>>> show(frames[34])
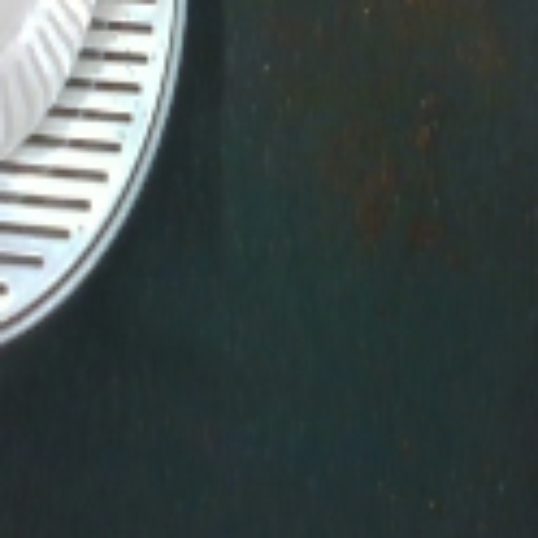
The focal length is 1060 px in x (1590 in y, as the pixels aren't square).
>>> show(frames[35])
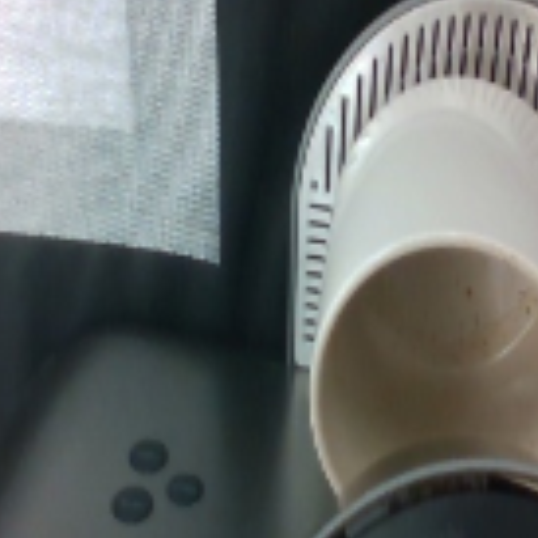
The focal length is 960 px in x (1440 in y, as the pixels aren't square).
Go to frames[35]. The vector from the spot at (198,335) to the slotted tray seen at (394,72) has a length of 13.6 cm.
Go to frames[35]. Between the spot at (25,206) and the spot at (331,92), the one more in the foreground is the spot at (331,92).
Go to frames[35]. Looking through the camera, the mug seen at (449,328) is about 41.3 cm away.
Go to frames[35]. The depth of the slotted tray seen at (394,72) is 38.9 cm.
